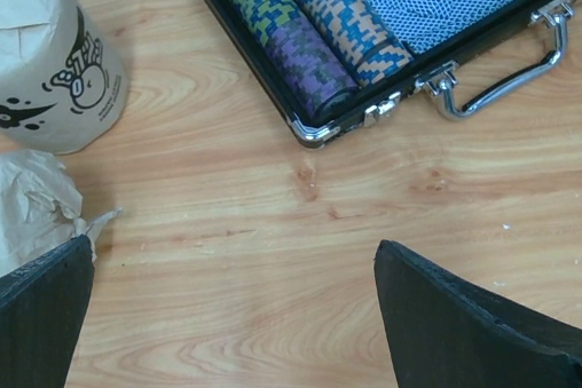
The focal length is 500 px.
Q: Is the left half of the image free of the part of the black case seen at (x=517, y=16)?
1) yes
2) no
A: 1
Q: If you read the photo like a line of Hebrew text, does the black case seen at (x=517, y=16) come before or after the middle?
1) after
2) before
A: 2
